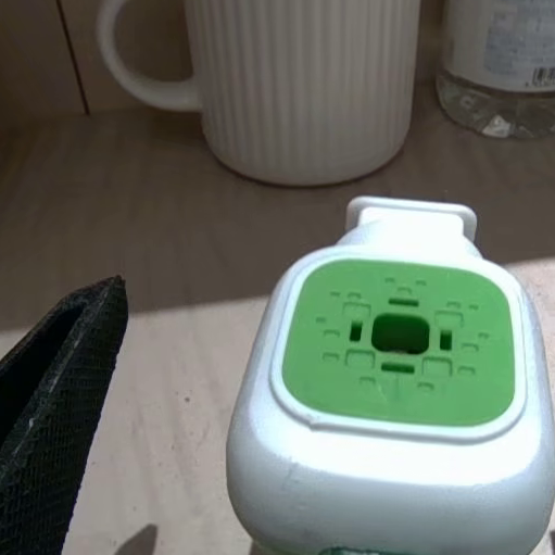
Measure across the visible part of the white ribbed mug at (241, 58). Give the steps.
True size ≈ 12.0 cm
Edges: (102, 58), (416, 58)
Size in pixels = 416 - 102 = 314 px
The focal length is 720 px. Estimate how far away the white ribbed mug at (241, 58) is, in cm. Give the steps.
Distance from the camera = focal length × true size / size in pixels = 720 × 12.0 / 314 = 27.5 cm
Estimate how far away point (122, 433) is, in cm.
20.3
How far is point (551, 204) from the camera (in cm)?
28.2
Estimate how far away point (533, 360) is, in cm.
10.8
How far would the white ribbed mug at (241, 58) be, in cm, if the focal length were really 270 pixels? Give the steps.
Distance from the camera = focal length × true size / size in pixels = 270 × 12.0 / 314 = 10.3 cm
